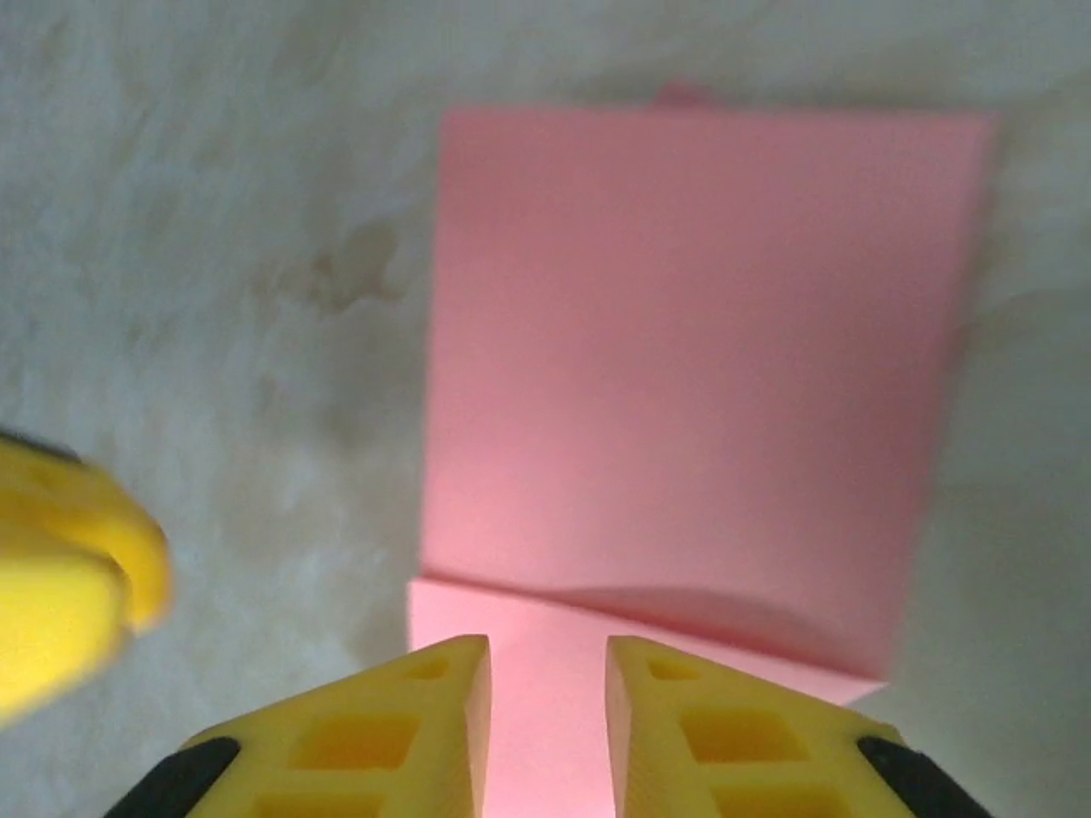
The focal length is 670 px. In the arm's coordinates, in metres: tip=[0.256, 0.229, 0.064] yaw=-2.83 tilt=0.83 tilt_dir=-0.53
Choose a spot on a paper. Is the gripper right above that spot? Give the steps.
Paper: pixel (694, 307)
Spot straight below the gripper: (697, 617)
Offset right in the image ~ 0.005 m
Offset up in the image ~ 0.060 m
Image right, in the arm's axes = (cos(yaw), sin(yaw)) = (cos(-2.83), sin(-2.83)) = (-0.952, -0.307)
Image up, in the arm's axes = (-sin(yaw), cos(yaw)) = (0.307, -0.952)
Move = offset right * image right + offset up * image up = 0.005 * (-0.952, -0.307) + 0.060 * (0.307, -0.952) = (0.014, -0.059) m
Goal = tip + move = (0.256, 0.229) + (0.014, -0.059) = (0.270, 0.170) m
Length of the move = sqrt(0.014**2 + (-0.059)**2) = 0.061 m
Lined up (within 0.02 m)? 0.061 >= 0.02, so no
